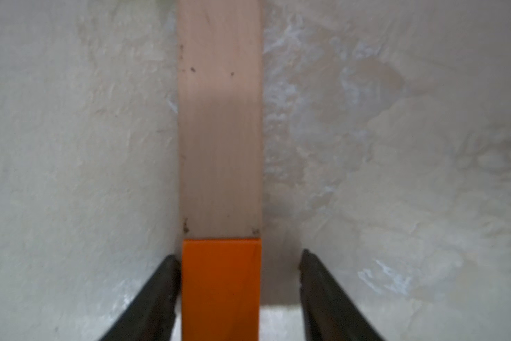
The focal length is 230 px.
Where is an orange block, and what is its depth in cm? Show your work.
Pixel: (219, 262)
Opposite edges: (181, 294), (259, 294)
Apparent size = 259 - 181 = 78 px
Actual size ≈ 2.8 cm
Depth = focal length × actual size / apparent size = 230 × 2.8 / 78 = 8.3 cm
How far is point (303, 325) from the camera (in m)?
0.10
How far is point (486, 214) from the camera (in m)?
0.10
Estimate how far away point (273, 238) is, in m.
0.10
